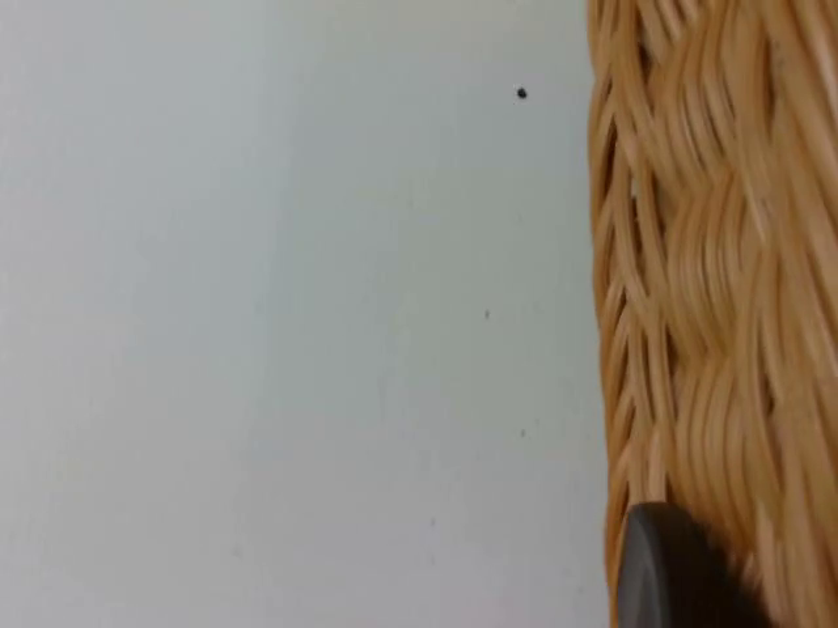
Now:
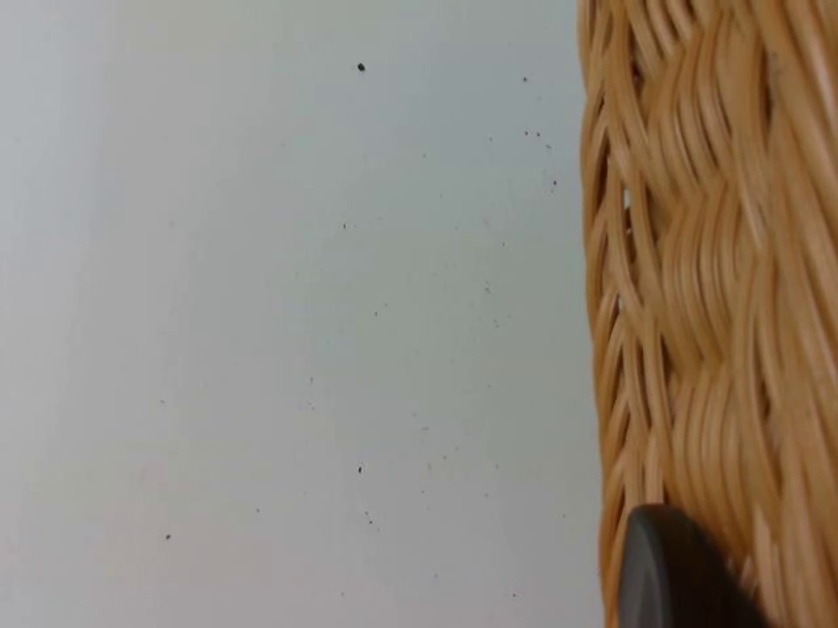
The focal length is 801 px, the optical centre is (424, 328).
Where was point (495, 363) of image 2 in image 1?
hidden
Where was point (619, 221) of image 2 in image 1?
moved
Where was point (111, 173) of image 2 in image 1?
[175, 229]
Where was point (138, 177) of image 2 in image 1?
[210, 235]
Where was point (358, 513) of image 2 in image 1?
out of view
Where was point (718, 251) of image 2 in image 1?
moved
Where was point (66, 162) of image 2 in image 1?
[114, 213]
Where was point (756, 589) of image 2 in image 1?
on the gripper
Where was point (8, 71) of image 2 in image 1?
[42, 81]
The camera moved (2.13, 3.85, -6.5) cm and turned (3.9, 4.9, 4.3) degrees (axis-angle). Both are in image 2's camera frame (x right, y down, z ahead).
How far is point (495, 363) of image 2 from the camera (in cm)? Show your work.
In image 1: hidden, so can't triangulate
Depth by eye ≈ 24.8 cm
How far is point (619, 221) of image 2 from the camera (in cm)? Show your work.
In image 1: it moved, so can't triangulate
Depth by eye ≈ 13.8 cm
